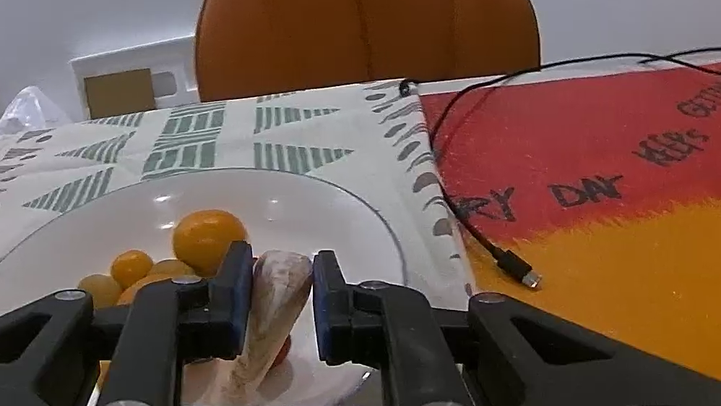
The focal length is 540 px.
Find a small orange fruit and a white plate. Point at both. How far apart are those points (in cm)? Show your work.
Small orange fruit: at (204, 234), depth ≈ 26.2 cm
White plate: at (289, 212), depth ≈ 28.2 cm
Difference across the image ≈ 4.3 cm
Depth difference = 28.2 - 26.2 = 2.0 cm
Distance = sqrt(difference across the image^2 + depth difference^2) = sqrt(4.3^2 + 2.0^2) = 4.7 cm
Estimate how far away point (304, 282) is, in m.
0.129
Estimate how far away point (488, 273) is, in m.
0.256
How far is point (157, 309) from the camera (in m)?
0.086
